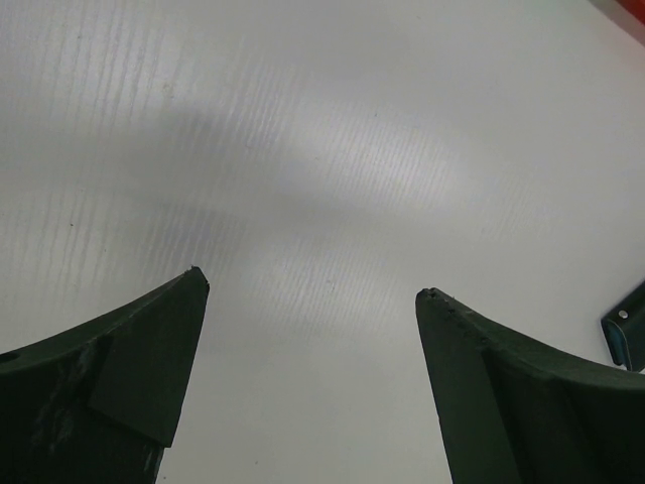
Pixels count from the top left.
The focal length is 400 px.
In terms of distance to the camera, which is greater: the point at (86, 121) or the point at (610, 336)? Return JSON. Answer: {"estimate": "point at (610, 336)"}
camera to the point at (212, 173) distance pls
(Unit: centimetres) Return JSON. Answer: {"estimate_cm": 21.2}
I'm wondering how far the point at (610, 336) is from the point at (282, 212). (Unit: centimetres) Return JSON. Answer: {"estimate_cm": 34.0}
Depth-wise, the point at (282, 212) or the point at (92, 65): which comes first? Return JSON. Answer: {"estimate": "point at (92, 65)"}
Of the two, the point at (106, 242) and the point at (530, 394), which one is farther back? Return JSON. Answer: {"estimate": "point at (106, 242)"}
